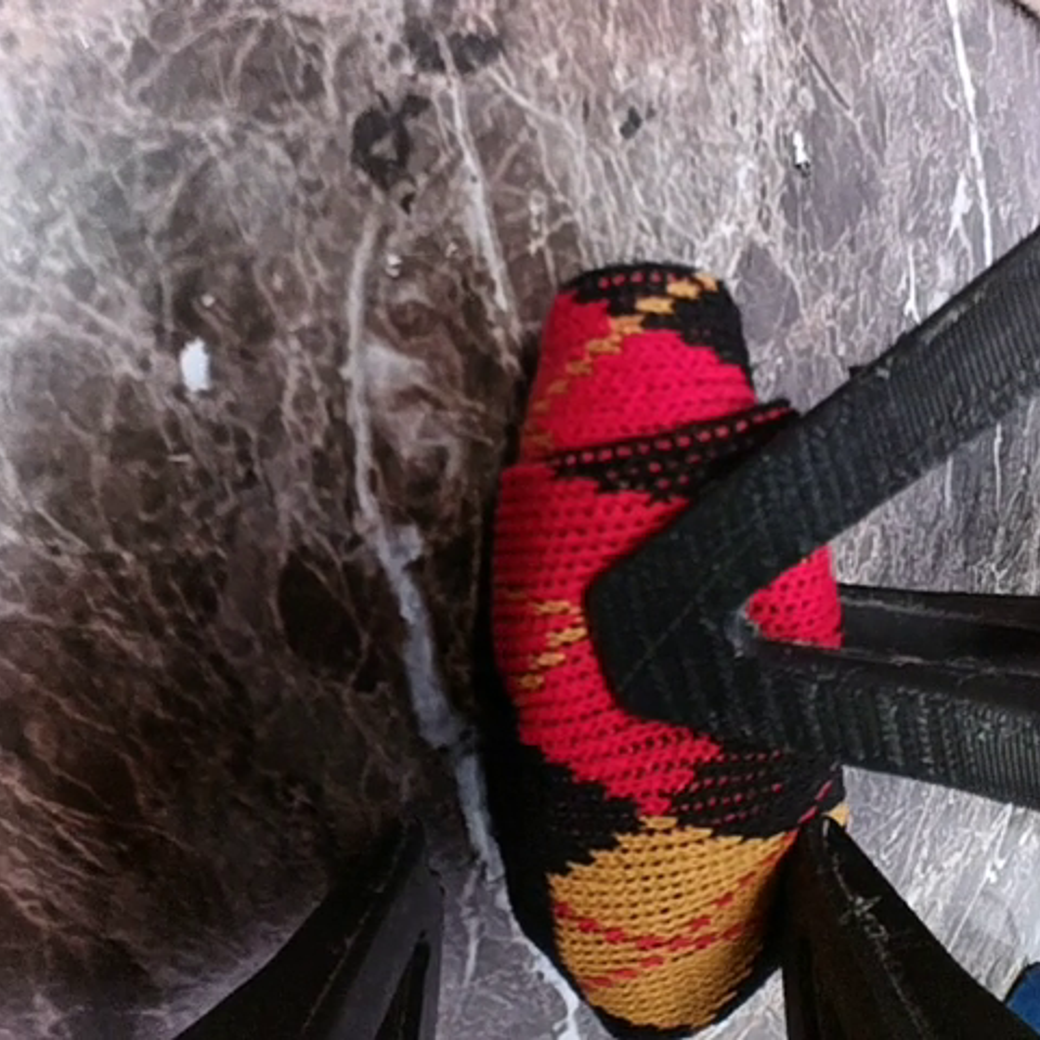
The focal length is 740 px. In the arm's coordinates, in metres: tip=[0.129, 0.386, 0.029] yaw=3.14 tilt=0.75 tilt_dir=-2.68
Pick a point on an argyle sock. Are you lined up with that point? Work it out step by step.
Argyle sock: at (646, 835)
Going straight down, the gripper lands at: (606, 896)
Gap right in the picture ~ -0.007 m (measured in the arm's xy plane; from this camera angle, the point appears right of the landing spot)
Gap up in the picture ~ 0.021 m
Picture right, in the arm's axes = (cos(yaw), sin(yaw)) = (cos(3.14), sin(3.14)) = (-1.000, 0.002)
Picture up, in the arm's axes = (-sin(yaw), cos(yaw)) = (-0.002, -1.000)
Move = gap right * picture right + gap up * picture up = -0.007 * (-1.000, 0.002) + 0.021 * (-0.002, -1.000) = (0.007, -0.021) m
New position = tip + move = (0.129, 0.386) + (0.007, -0.021) = (0.136, 0.365) m
Distance to move = sqrt(0.007**2 + (-0.021)**2) = 0.022 m
Lined up (within 0.02 m)? 0.022 >= 0.02, so no
